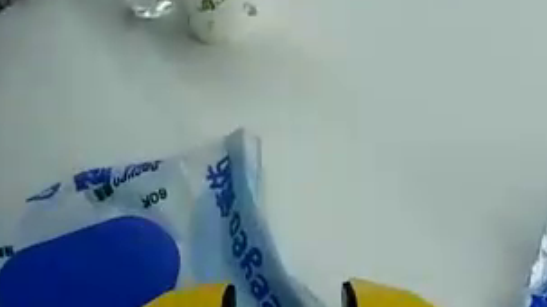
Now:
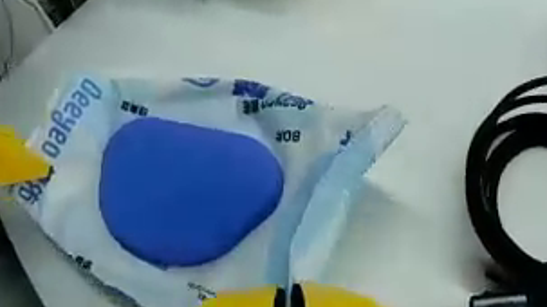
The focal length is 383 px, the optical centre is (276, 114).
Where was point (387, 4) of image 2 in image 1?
[318, 100]
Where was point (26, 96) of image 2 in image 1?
out of view
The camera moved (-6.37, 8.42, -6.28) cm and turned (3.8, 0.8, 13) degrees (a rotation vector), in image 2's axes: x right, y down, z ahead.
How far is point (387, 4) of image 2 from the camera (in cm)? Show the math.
Same point in image 1: (318, 100)
Lens distortion: too large to triangulate
Depth by eye ≈ 27.1 cm
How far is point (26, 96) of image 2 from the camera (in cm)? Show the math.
Same point in image 1: out of view, so can't triangulate
Depth by eye ≈ 35.1 cm
